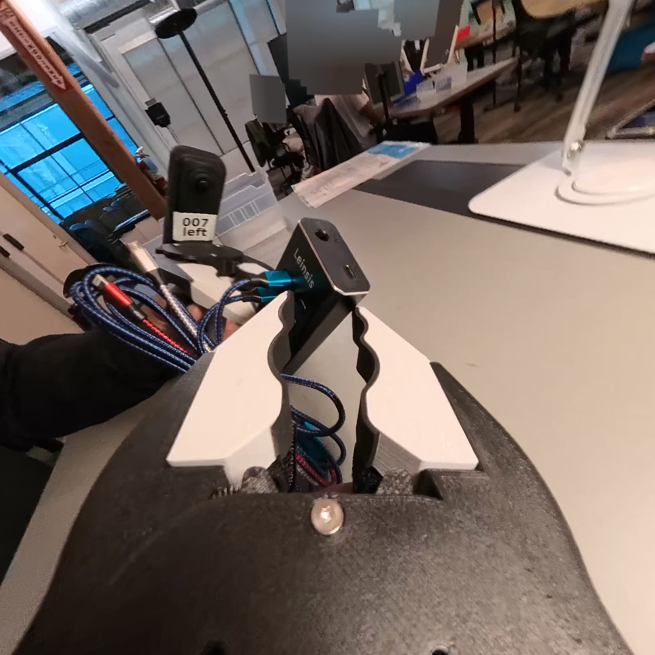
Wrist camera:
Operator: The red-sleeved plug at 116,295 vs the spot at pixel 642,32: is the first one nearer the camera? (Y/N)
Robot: Y
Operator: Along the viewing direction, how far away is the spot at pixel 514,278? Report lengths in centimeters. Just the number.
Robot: 24.2
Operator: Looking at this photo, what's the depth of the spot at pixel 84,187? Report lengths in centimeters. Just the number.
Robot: 488.4
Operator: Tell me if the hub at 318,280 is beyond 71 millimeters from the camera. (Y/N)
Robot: Y
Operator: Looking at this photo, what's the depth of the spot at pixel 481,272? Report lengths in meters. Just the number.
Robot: 0.263
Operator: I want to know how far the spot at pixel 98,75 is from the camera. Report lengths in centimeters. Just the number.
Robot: 411.9
